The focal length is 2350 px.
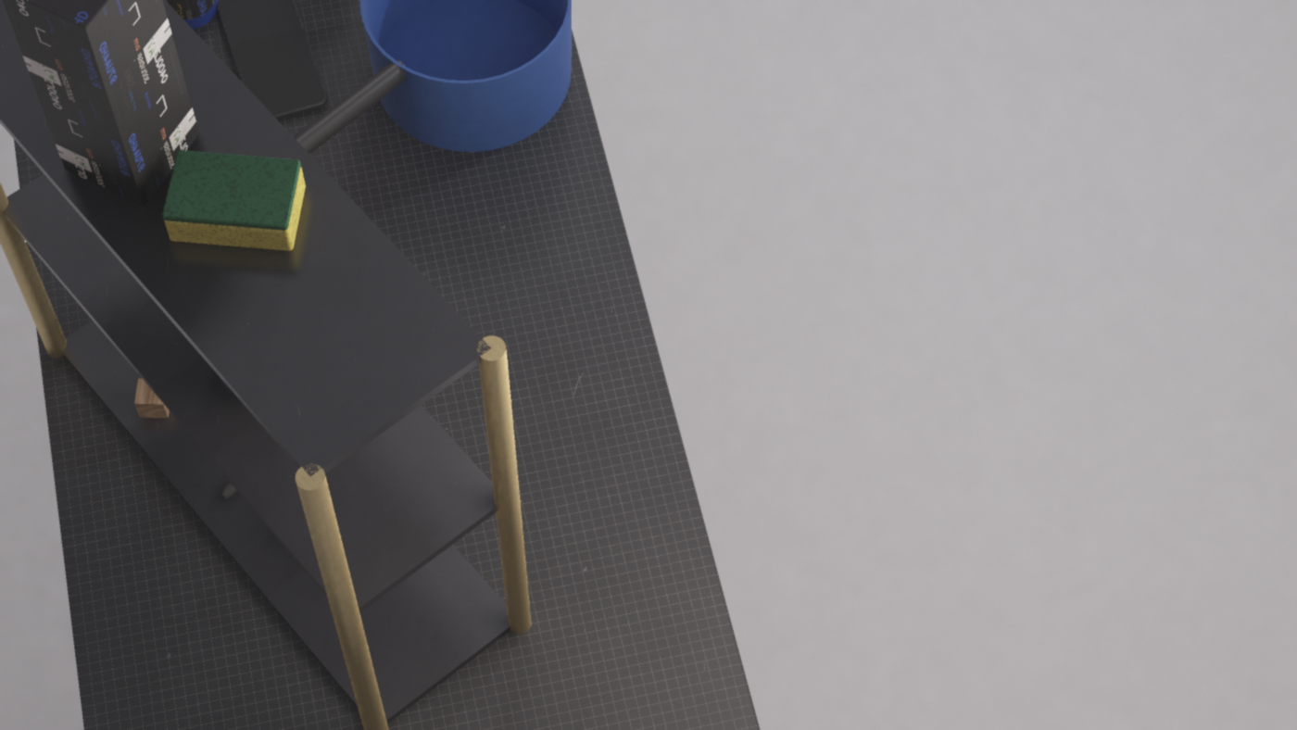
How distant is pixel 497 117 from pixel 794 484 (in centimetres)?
94.1

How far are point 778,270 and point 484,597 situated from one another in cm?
123.5

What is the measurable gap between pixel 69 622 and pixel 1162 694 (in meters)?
1.35

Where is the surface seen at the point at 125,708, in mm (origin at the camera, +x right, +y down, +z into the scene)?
(-443, 291, 1990)

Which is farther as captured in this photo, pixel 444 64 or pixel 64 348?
pixel 444 64

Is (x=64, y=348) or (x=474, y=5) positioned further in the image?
(x=474, y=5)

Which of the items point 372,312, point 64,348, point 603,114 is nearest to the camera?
point 372,312

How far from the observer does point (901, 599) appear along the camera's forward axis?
2942 millimetres

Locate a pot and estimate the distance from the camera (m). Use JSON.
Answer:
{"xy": [459, 56], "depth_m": 2.326}

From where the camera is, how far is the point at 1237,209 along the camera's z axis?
3.23 m

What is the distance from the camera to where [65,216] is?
1.95m

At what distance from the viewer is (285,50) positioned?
2.32 metres

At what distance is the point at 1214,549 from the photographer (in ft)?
9.77

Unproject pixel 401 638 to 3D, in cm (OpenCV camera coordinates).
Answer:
(-21.2, 23.5, 201.4)

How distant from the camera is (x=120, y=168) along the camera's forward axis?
163.8 cm

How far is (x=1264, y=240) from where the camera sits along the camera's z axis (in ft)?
10.53

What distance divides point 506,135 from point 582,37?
1.14m

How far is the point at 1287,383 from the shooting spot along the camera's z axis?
3.10 metres
